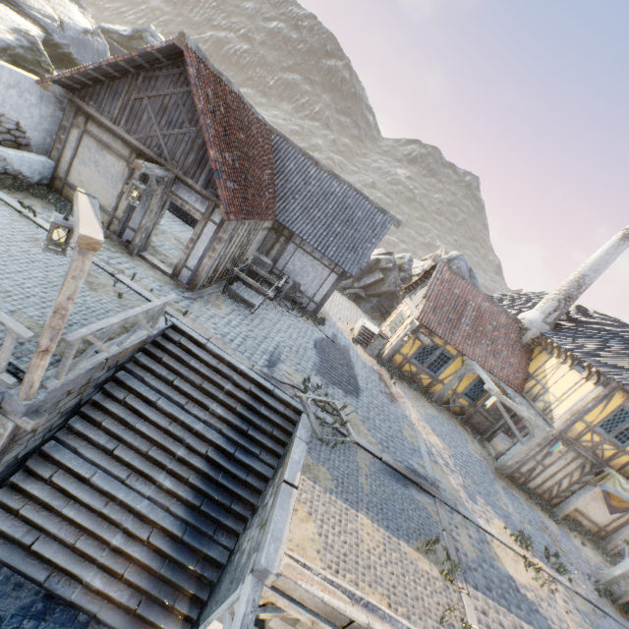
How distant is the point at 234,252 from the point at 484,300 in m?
13.0

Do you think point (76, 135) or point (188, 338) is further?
point (76, 135)

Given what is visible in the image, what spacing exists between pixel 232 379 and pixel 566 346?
14.9m

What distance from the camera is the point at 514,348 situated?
53.7 feet

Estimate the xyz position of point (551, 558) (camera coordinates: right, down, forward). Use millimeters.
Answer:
(7983, 8215, 10578)

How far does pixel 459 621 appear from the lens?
20.9 ft

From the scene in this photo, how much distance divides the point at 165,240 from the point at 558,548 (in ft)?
61.8

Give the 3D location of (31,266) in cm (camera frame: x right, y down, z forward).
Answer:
(-641, -108, 714)

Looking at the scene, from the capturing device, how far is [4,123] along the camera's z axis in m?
8.57

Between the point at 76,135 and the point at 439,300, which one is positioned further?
the point at 439,300

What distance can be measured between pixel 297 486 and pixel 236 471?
5.83ft

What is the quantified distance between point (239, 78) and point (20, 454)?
9558 centimetres

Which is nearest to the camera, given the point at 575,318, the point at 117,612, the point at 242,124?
the point at 117,612

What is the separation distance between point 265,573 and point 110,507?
3715mm

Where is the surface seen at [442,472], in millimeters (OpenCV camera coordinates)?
(4438, 5458, 10883)

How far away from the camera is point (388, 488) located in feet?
27.7

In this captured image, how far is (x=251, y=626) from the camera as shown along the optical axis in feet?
14.8

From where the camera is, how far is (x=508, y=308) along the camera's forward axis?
20469 millimetres

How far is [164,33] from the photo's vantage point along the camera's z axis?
70.9 meters

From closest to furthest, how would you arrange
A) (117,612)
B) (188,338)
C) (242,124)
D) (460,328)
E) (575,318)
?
(117,612)
(188,338)
(242,124)
(460,328)
(575,318)

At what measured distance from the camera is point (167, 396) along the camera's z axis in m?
7.77

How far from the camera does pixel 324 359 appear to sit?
41.2 feet

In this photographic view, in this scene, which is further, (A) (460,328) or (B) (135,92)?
(A) (460,328)
